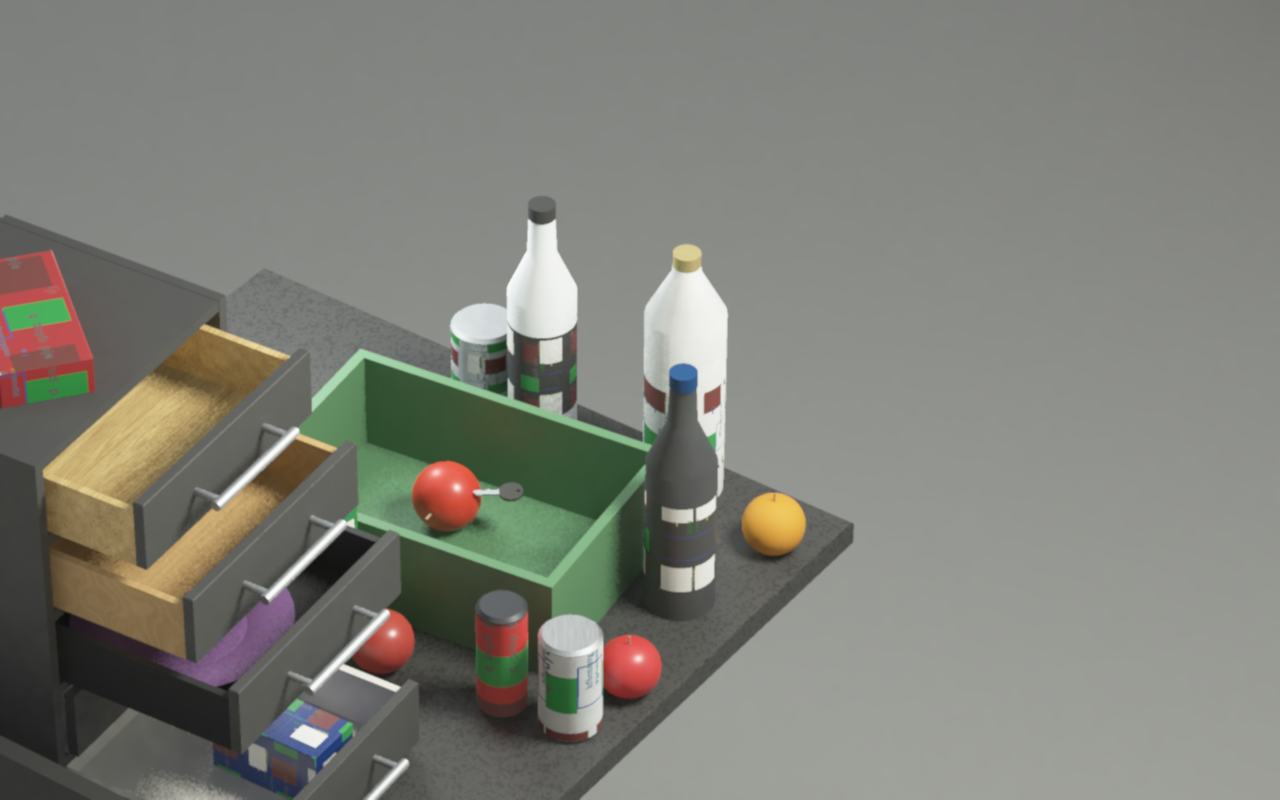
- which is nearer, the bottle at <681, 508> or point <748, 471>
Tell me briefly.
- Closer: the bottle at <681, 508>
- Find the distance between the bottle at <681, 508> and the can at <570, 678>. Answer in centimetres. Tell me briefly.
- Roughly 24 cm.
- What's the camera's distance to the can at <570, 678>? Answer in centimetres. Tell me briefly.
- Roughly 519 cm.
- I want to know how far point <16, 241> is from the camera. Answer in centimetres. Tell me briefly.
- Maybe 512 cm.
